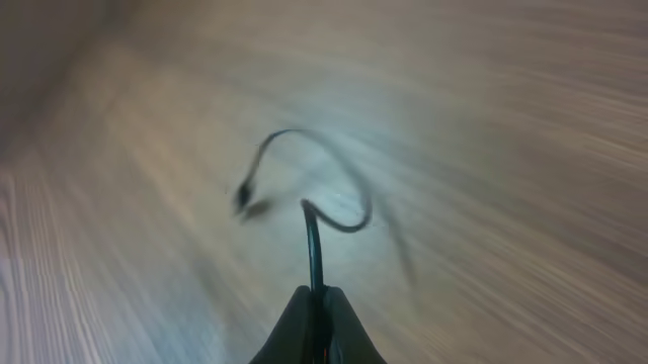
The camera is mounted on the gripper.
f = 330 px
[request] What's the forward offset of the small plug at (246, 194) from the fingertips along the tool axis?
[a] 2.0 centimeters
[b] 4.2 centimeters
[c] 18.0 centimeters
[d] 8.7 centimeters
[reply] [c]
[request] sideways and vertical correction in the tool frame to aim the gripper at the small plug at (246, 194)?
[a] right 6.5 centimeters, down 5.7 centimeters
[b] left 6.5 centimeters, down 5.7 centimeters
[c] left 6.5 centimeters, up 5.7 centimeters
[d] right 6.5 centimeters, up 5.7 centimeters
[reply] [b]
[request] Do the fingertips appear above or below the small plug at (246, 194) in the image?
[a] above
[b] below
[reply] [b]
